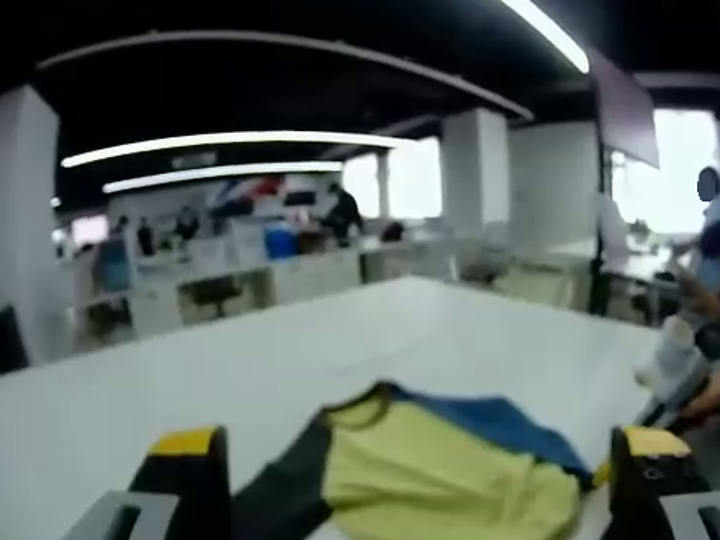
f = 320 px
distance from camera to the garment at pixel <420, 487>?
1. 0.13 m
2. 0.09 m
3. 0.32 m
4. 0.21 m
3. 0.32 m
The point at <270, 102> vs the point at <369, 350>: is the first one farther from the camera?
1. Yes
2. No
1. Yes
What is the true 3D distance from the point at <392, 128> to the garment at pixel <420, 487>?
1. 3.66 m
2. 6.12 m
2. 6.12 m
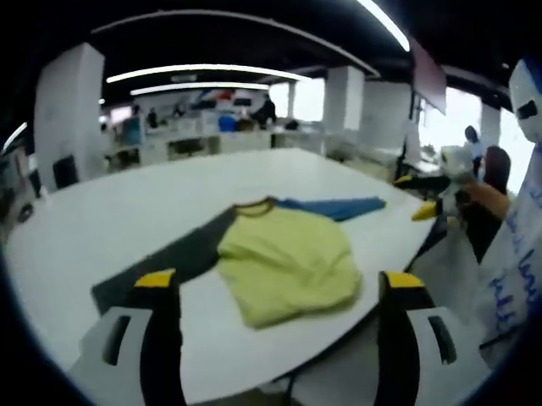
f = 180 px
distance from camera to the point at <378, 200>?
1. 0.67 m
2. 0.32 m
1. 0.67 m
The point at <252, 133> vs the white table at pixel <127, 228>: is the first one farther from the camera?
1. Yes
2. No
1. Yes
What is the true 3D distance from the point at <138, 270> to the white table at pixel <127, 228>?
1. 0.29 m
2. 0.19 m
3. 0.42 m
2. 0.19 m
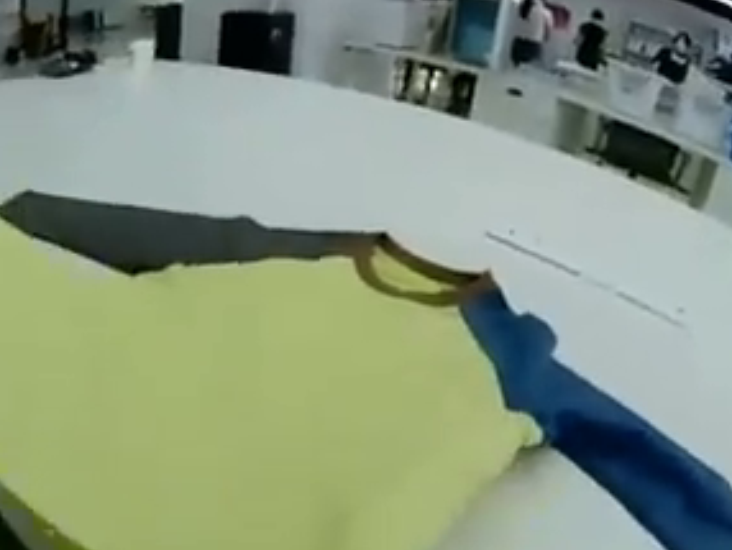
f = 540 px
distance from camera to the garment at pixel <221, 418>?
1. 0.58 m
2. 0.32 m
2. 0.32 m
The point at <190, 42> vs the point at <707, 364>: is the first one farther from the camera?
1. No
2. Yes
2. Yes
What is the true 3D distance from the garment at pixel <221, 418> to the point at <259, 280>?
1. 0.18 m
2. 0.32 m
1. 0.18 m
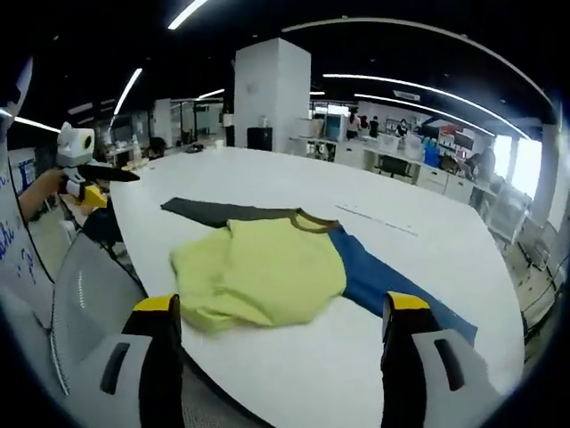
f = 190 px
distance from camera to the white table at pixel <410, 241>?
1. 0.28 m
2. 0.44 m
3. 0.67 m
2. 0.44 m
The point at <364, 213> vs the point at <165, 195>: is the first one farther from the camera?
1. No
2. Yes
1. No
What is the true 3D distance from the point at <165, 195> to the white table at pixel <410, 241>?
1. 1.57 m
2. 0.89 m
2. 0.89 m
